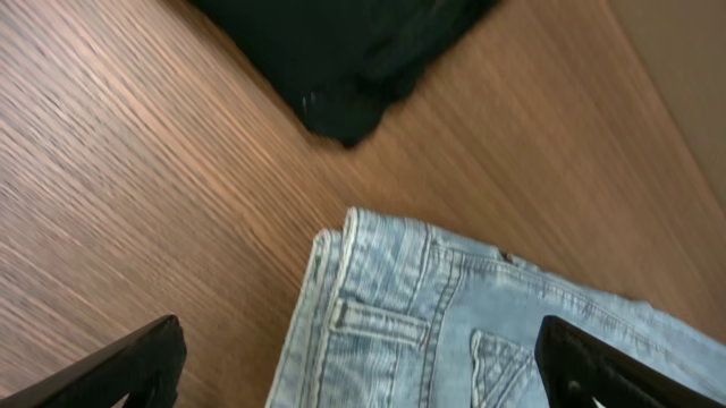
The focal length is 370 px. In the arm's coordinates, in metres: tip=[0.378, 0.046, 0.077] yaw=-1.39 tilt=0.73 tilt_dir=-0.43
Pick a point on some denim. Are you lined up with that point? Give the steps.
Denim: at (364, 334)
Spot straight below the gripper: (274, 296)
Offset right in the image ≈ 0.041 m
Offset up in the image ≈ -0.019 m
Image right, in the arm's axes = (cos(yaw), sin(yaw)) = (cos(-1.39), sin(-1.39)) = (0.180, -0.984)
Image up, in the arm's axes = (-sin(yaw), cos(yaw)) = (0.984, 0.180)
Move = offset right × image right + offset up × image up = 0.041 × (0.180, -0.984) + (-0.019) × (0.984, 0.180) = (-0.011, -0.044) m
Target = tip + move = (0.378, 0.046) + (-0.011, -0.044) = (0.367, 0.002) m
Length of the move = √((-0.011)² + (-0.044)²) = 0.045 m
Lined up (within 0.02 m)? 0.045 ≥ 0.02, so no
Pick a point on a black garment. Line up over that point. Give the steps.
Black garment: at (342, 52)
Spot straight below the gripper: (274, 296)
Offset right in the image ≈ 0.018 m
Offset up in the image ≈ 0.111 m
Image right, in the arm's axes = (cos(yaw), sin(yaw)) = (cos(-1.39), sin(-1.39)) = (0.180, -0.984)
Image up, in the arm's axes = (-sin(yaw), cos(yaw)) = (0.984, 0.180)
Move = offset right × image right + offset up × image up = 0.018 × (0.180, -0.984) + 0.111 × (0.984, 0.180) = (0.112, 0.002) m
Target = tip + move = (0.378, 0.046) + (0.112, 0.002) = (0.490, 0.048) m
Length of the move = √(0.112² + 0.002²) = 0.112 m
Lined up before moving (within 0.02 m)? 0.112 ≥ 0.02, so no
